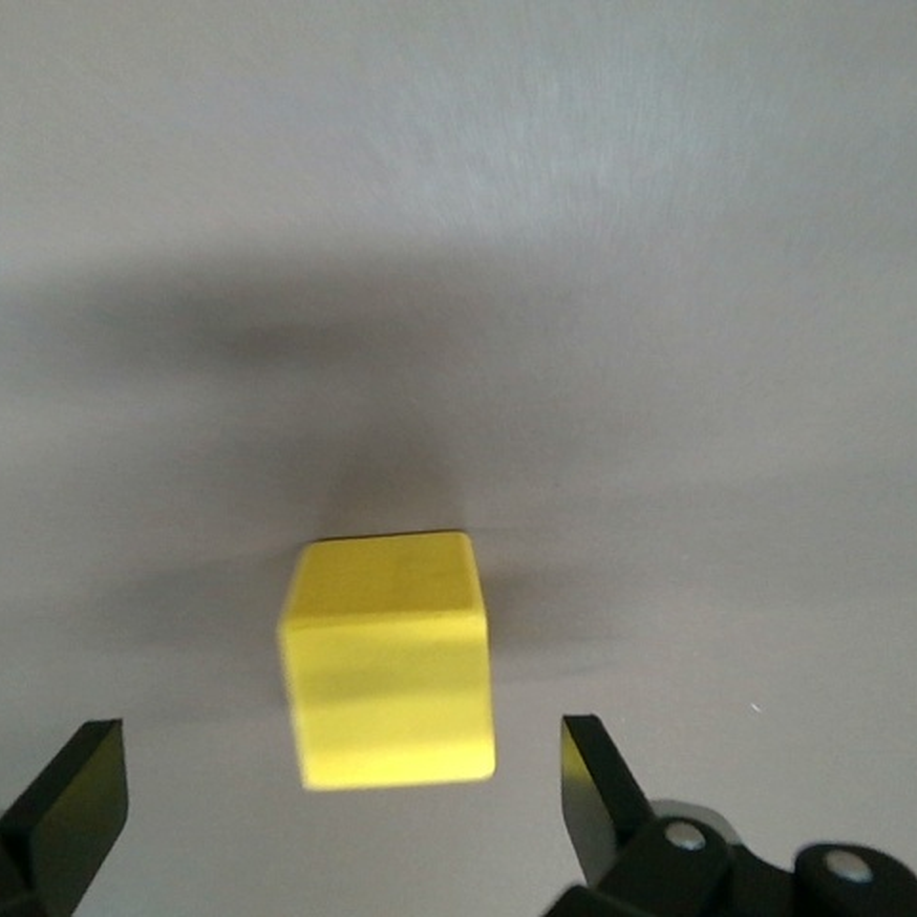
Question: Camera distance of the yellow block located at (381, 631), in inches? Format: JSON
Answer: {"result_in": 7.0}

Question: The yellow block located at (381, 631) — how wide is it in reality, in inches? Format: JSON
Answer: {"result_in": 1.9}

